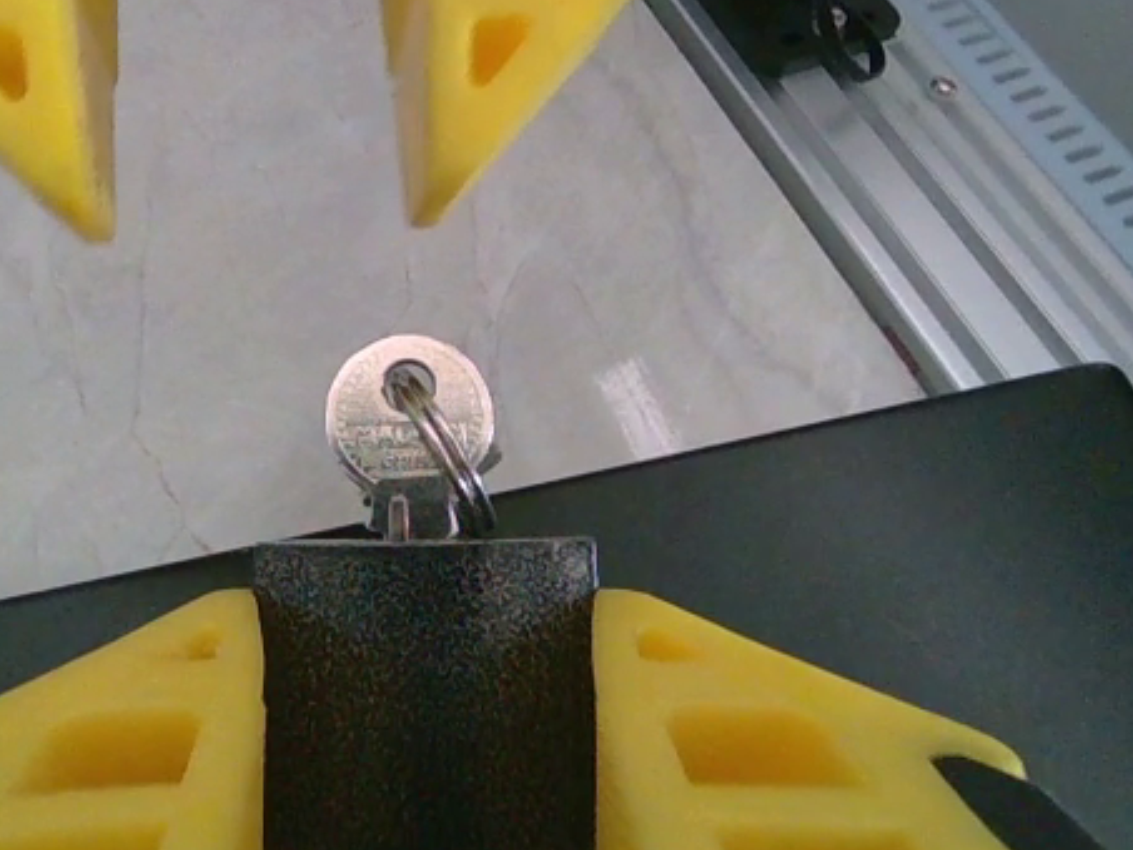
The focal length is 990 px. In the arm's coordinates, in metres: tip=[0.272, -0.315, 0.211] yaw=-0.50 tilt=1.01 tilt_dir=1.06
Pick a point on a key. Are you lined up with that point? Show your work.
Key: pixel (409, 414)
Going straight down, the gripper lands at: (432, 656)
Gap right in the picture ≈ -0.003 m
Gap up in the picture ≈ 0.021 m
Picture right, in the arm's axes = (cos(yaw), sin(yaw)) = (cos(-0.50), sin(-0.50)) = (0.878, -0.479)
Picture up, in the arm's axes = (-sin(yaw), cos(yaw)) = (0.479, 0.878)
Move = gap right · picture right + gap up · picture up = -0.003 · (0.878, -0.479) + 0.021 · (0.479, 0.878) = (0.007, 0.020) m
Goal = tip + move = (0.272, -0.315) + (0.007, 0.020) = (0.279, -0.295) m
Distance to move = √(0.007² + 0.020²) = 0.021 m
Lined up (within 0.02 m)? 0.021 ≥ 0.02, so no
